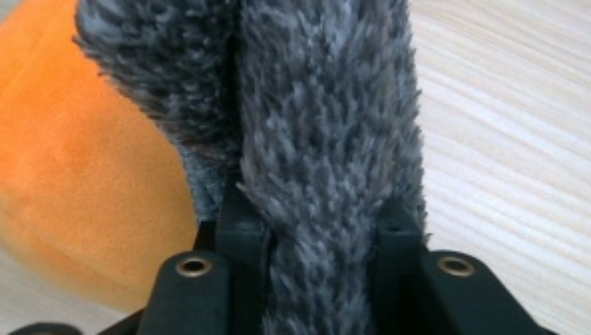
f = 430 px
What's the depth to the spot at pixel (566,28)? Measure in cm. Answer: Approximately 27.4 cm
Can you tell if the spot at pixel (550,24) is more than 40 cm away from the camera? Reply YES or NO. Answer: NO
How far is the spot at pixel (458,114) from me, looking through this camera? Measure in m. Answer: Approximately 0.240 m
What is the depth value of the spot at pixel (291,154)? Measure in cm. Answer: Approximately 7.4 cm
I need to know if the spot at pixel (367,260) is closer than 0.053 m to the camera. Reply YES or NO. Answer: NO
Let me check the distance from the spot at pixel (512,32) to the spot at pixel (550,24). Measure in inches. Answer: Approximately 1.1 in
